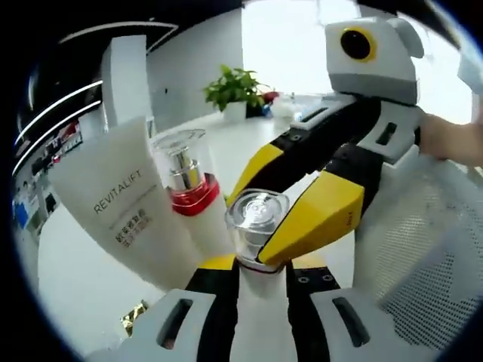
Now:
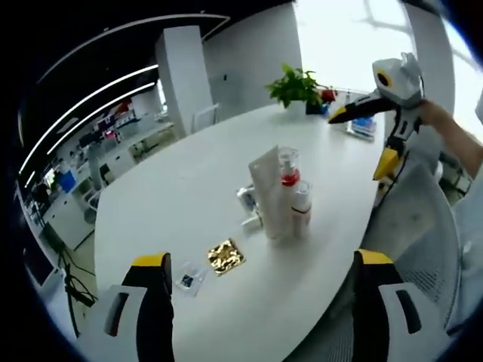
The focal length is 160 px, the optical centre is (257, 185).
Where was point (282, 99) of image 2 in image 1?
[218, 103]
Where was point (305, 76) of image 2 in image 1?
[244, 75]
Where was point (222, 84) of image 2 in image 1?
[163, 97]
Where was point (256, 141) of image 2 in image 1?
hidden
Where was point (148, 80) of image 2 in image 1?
[94, 98]
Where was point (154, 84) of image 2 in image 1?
[100, 102]
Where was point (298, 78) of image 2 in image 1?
[237, 77]
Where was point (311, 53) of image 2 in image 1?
[254, 59]
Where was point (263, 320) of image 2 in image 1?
out of view
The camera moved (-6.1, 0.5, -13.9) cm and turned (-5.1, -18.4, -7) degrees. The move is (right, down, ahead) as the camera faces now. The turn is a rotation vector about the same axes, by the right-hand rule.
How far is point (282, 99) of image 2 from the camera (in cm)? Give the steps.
In image 1: (218, 103)
Lens distortion: too large to triangulate
Depth by eye: about 92.0 cm
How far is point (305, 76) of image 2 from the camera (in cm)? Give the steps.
In image 1: (244, 75)
Lens distortion: too large to triangulate
Depth by eye: about 87.7 cm
